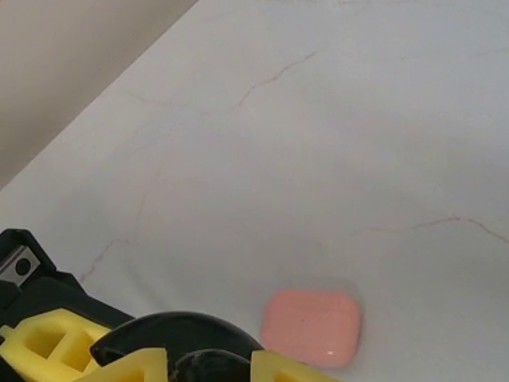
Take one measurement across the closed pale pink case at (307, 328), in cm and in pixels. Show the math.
Physical size: about 5.9 cm
Opposite edges: (261, 328), (361, 328)
Apparent size = 361 - 261 = 100 px
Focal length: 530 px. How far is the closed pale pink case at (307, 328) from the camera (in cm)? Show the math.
Distance = focal length * physical size / apparent size = 530 * 5.9 / 100 = 31.3 cm
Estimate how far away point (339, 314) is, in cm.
30.5
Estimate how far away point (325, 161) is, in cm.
39.5
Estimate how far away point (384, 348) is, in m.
0.301
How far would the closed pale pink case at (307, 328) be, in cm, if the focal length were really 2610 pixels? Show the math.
Distance = focal length * physical size / apparent size = 2610 * 5.9 / 100 = 154.0 cm
